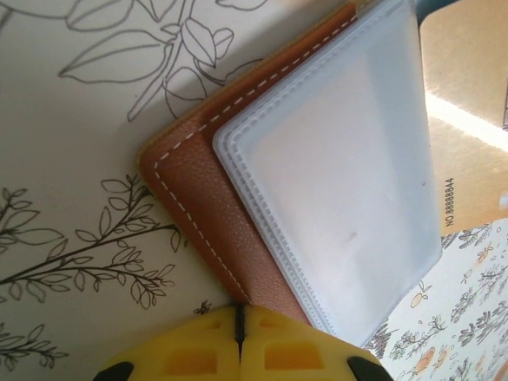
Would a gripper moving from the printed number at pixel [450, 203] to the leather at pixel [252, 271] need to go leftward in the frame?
Yes.
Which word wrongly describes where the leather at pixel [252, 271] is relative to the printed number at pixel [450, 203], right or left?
Right.
